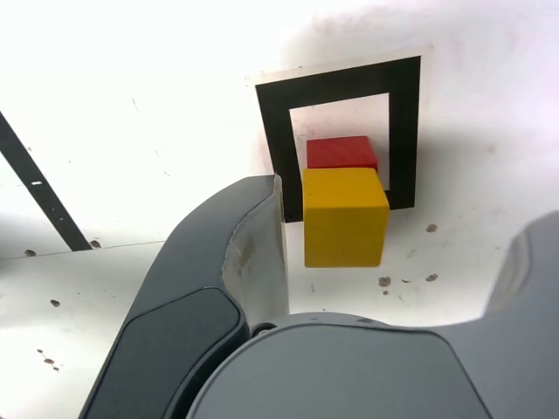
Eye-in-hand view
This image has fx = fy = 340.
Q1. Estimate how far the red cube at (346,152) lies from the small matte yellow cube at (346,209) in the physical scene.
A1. Just about 5.8 cm.

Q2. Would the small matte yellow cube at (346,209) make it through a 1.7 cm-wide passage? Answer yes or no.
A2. no

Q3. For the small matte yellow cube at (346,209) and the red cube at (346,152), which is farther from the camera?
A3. The red cube lies farther out.

